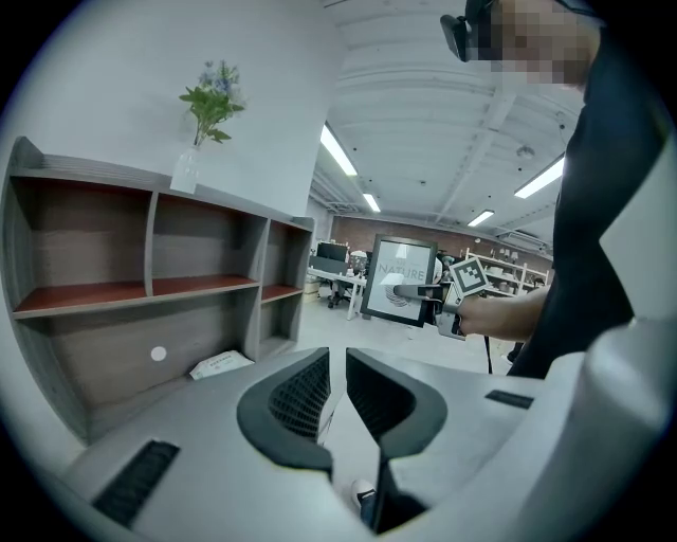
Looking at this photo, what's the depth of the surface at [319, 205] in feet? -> 15.5
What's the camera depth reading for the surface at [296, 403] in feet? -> 0.2
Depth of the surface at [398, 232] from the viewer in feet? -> 15.7
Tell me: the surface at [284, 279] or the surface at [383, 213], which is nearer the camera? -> surface at [284, 279]
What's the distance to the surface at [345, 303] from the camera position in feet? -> 12.3
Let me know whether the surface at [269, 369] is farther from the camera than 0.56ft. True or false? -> False
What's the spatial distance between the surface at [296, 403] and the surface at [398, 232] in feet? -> 17.2
